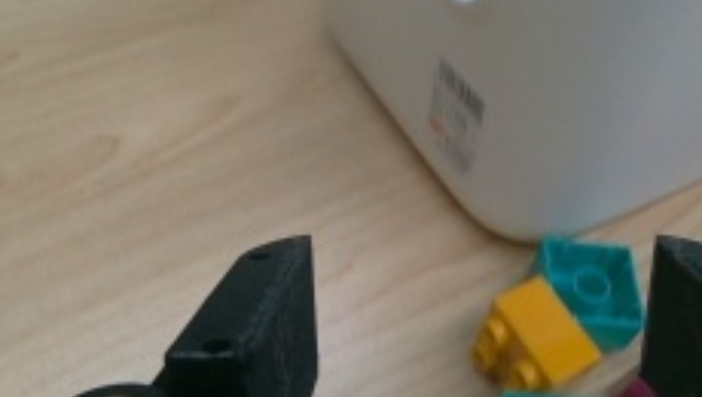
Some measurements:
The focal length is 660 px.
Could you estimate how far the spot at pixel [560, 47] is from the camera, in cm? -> 16.7 cm
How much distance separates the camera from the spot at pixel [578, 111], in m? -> 0.179 m
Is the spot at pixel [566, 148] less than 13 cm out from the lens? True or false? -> false
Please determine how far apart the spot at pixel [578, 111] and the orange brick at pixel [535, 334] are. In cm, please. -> 6.5 cm
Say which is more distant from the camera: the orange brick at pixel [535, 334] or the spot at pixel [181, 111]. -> the spot at pixel [181, 111]
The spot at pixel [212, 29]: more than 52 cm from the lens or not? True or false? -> false
